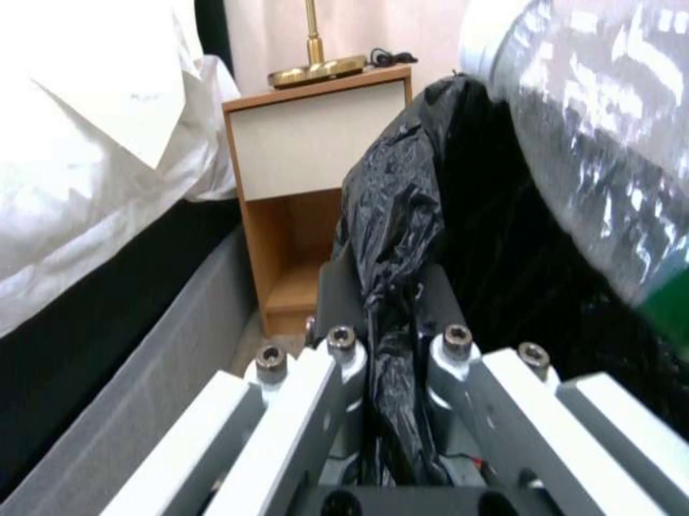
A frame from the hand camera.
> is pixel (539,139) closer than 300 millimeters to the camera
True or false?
True.
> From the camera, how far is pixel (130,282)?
549 millimeters.
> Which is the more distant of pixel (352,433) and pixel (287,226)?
Pixel (287,226).
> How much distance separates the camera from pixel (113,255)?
469 millimeters.
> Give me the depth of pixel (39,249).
368 millimeters.
